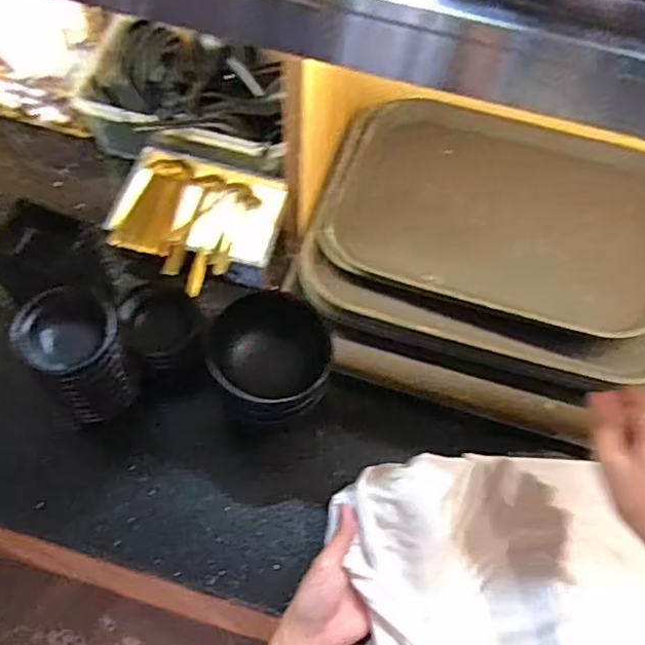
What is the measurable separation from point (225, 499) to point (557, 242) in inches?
16.77

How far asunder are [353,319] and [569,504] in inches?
10.91

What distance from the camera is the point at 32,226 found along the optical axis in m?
0.581

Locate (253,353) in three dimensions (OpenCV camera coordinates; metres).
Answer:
(-0.064, 0.034, 0.562)

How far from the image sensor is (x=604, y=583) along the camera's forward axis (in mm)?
509

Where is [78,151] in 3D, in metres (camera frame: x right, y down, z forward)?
(-0.290, -0.190, 0.781)

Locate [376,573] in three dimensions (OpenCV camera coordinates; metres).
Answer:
(0.046, 0.216, 0.485)

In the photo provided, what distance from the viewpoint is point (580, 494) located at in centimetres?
55.0

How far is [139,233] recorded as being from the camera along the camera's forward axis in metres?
0.664

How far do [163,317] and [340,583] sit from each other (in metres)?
0.304

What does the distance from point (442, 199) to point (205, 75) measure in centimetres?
29.8

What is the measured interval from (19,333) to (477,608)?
451 mm

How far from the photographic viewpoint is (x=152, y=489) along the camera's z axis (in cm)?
55.5

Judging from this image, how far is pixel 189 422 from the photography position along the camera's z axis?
0.652 meters

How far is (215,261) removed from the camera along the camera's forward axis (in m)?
0.652

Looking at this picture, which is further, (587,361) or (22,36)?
(22,36)

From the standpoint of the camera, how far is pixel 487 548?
0.524 meters

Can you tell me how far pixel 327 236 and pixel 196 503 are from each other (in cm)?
30.0

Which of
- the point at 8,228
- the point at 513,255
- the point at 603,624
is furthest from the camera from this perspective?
the point at 513,255

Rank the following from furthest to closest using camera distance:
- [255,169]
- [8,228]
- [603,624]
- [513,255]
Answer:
[255,169] → [513,255] → [8,228] → [603,624]

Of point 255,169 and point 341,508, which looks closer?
point 341,508

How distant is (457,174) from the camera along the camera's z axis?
0.689 metres

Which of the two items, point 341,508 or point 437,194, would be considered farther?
point 437,194
